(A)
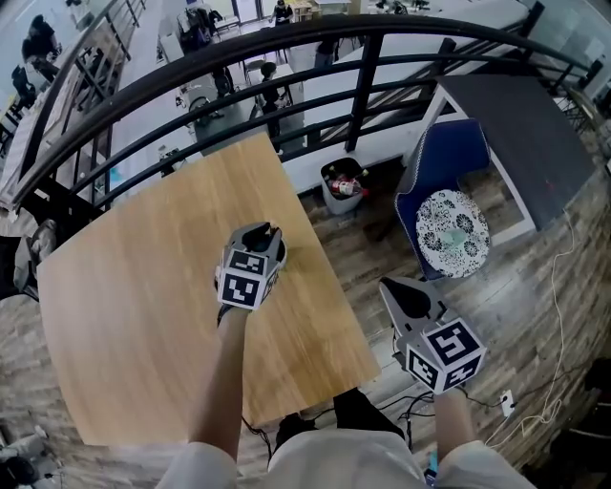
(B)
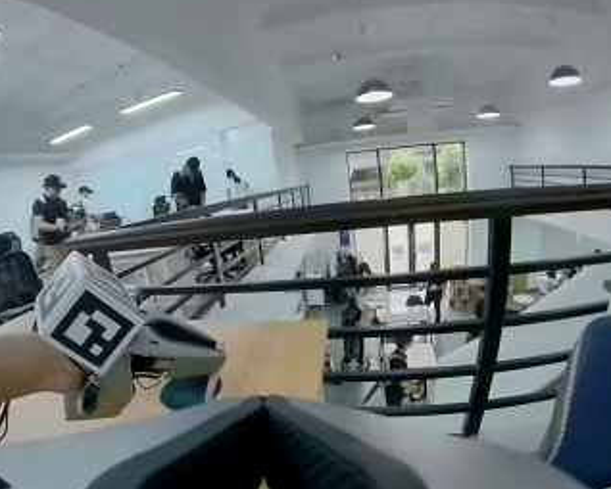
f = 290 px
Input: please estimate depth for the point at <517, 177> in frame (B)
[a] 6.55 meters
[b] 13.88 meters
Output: a
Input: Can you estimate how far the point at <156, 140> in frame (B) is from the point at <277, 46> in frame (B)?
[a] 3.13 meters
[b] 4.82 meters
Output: a
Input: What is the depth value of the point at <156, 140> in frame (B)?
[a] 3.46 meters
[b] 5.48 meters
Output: b
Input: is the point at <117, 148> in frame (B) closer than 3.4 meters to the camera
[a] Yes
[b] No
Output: b
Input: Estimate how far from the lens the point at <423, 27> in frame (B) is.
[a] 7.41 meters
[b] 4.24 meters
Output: b
